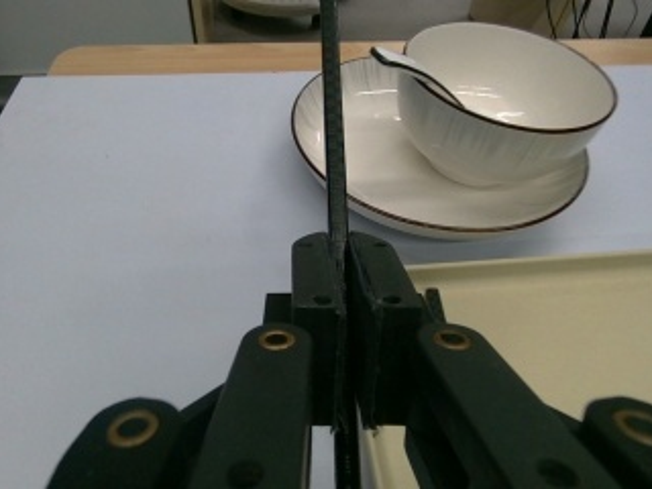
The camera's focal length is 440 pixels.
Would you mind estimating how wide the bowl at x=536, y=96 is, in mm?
roughly 99 millimeters
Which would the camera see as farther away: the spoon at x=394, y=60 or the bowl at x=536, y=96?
the bowl
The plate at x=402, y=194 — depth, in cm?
roughly 26.7 centimeters
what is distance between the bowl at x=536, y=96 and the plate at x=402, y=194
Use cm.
roughly 10.6 centimeters
